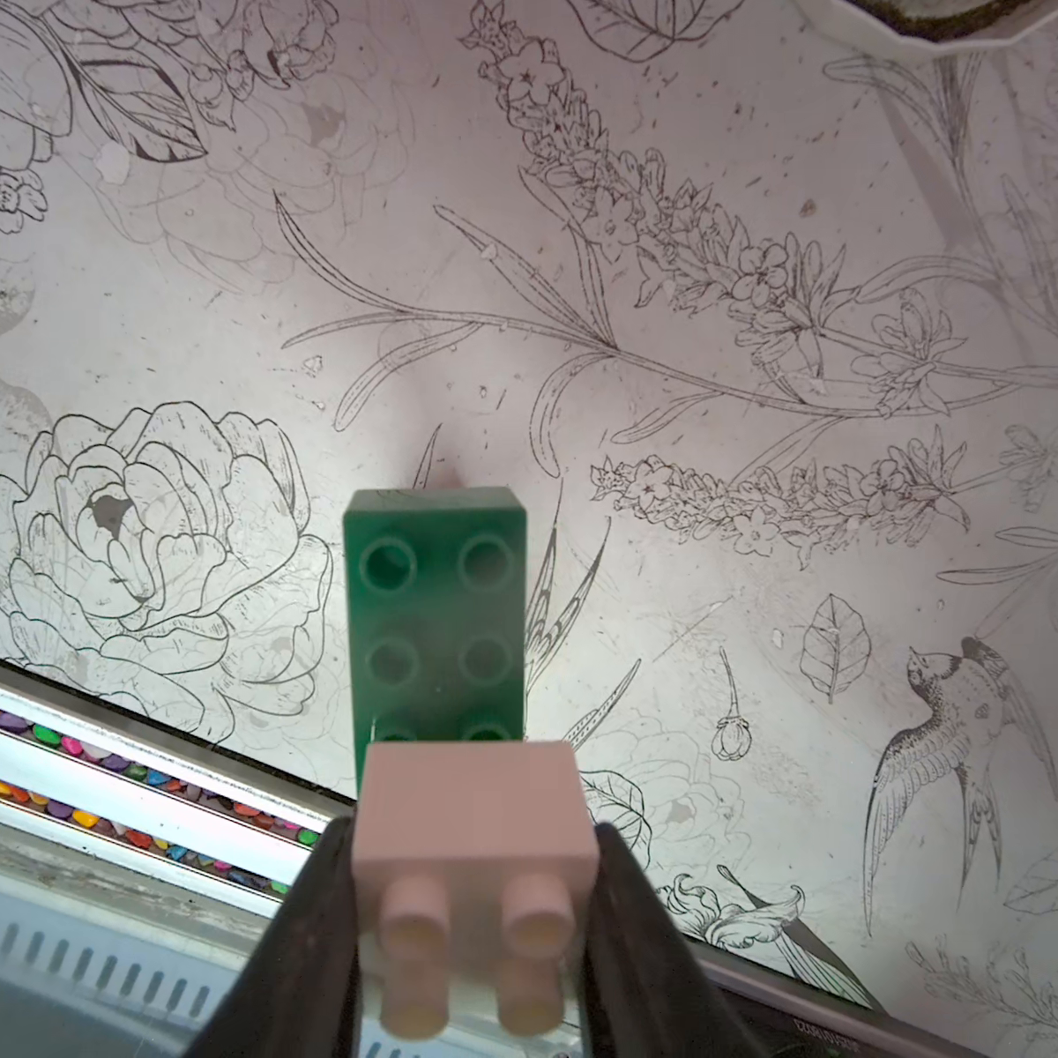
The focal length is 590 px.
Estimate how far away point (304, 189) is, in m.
0.207
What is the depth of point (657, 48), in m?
0.205
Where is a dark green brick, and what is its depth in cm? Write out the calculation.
Pixel: (434, 548)
Edge pixels: (349, 635), (523, 631)
Span in pixels = √((523 - 349)² + (635 - 631)²) = 174 px
Actual span ≈ 3.0 cm
Distance from the camera = focal length · actual span / span in pixels = 590 · 3.0 / 174 = 10.2 cm
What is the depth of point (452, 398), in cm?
22.8
